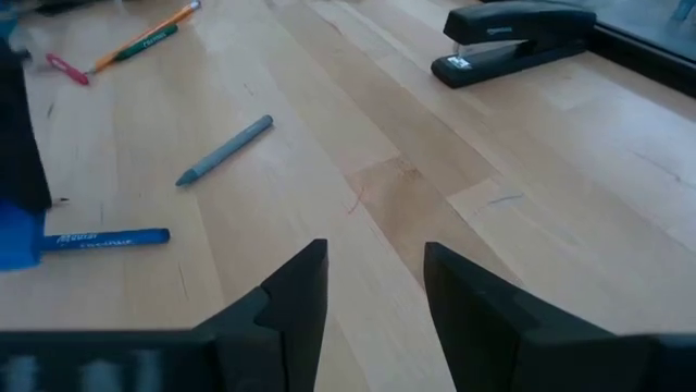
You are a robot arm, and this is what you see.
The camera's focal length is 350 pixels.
The black stapler @ column 555, row 25 sits toward which compass direction, west or east, if this photo was taken with the camera level and looking north? Format: JSON
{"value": "east"}
After a 180-degree roll of the camera about its lens axis, is the blue crayon @ column 148, row 235 pictured to the right or left of the black stapler @ column 555, row 25? Format: JSON
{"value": "right"}
Is the blue crayon @ column 148, row 235 inside a full-height crop that spans from the image's left edge to the gripper? Format: JSON
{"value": "yes"}
Treating the picture as a map oriented with south at the top, which is further south: the black stapler @ column 555, row 25 or the blue crayon @ column 148, row 235? Format: JSON
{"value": "the black stapler"}
